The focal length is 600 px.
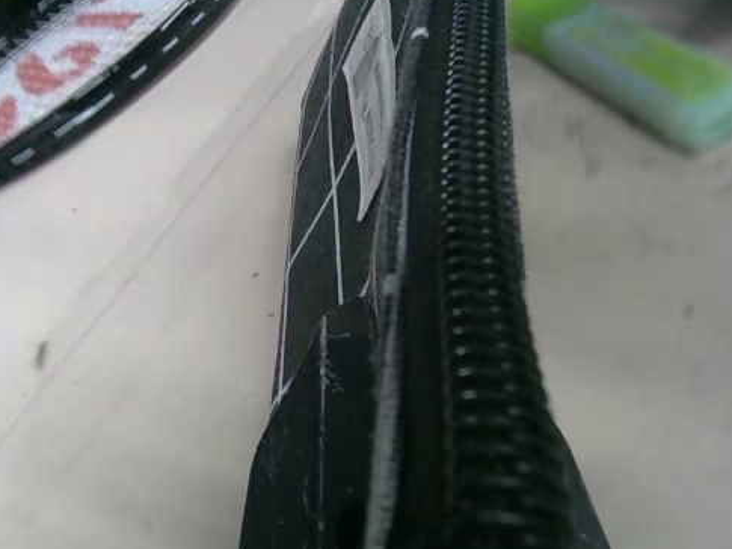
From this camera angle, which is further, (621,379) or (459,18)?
(621,379)

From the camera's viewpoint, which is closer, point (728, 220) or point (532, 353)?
point (532, 353)

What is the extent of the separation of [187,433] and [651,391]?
0.399 feet

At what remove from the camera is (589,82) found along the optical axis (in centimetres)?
20.5

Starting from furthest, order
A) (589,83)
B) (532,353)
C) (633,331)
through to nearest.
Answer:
(589,83)
(633,331)
(532,353)

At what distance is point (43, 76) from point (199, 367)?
330 mm

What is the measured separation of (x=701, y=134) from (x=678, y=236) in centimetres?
3.6

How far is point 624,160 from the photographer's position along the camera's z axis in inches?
7.16

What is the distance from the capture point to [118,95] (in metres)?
0.341

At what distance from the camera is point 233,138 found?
280 millimetres

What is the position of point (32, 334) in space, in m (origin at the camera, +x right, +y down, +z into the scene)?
(-0.137, 0.025, 0.237)

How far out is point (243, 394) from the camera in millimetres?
173

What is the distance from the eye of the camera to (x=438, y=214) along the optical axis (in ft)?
0.226

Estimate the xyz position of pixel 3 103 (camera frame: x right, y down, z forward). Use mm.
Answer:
(-254, -121, 404)

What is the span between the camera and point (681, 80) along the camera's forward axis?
0.591 feet

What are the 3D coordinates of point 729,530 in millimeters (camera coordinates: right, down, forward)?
(66, 47, 111)

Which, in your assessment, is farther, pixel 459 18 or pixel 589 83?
pixel 589 83

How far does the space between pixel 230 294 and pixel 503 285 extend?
0.154 meters

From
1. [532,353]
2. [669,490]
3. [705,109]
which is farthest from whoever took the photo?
[705,109]

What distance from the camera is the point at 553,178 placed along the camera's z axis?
0.615 ft

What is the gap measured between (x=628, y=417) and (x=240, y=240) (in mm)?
147

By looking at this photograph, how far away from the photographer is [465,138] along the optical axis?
0.241 ft
